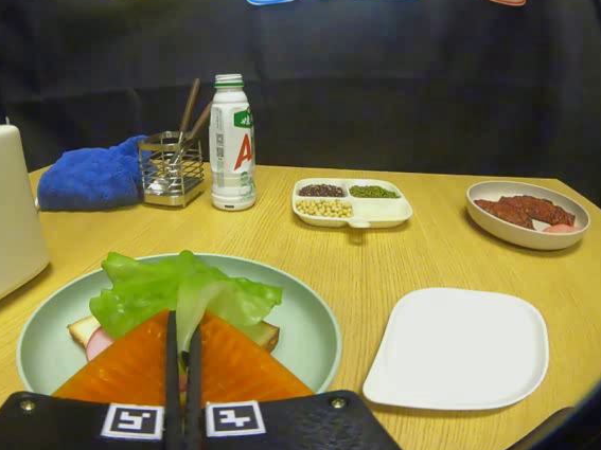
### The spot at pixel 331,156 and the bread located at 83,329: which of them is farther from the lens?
The spot at pixel 331,156.

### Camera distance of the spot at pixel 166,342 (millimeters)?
Roughly 112 mm.

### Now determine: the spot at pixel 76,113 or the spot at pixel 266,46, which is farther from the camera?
The spot at pixel 76,113.

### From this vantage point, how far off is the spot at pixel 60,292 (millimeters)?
Roughly 218 mm.

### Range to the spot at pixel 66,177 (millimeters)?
Roughly 422 mm.

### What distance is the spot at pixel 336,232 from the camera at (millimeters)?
Roughly 420 mm.

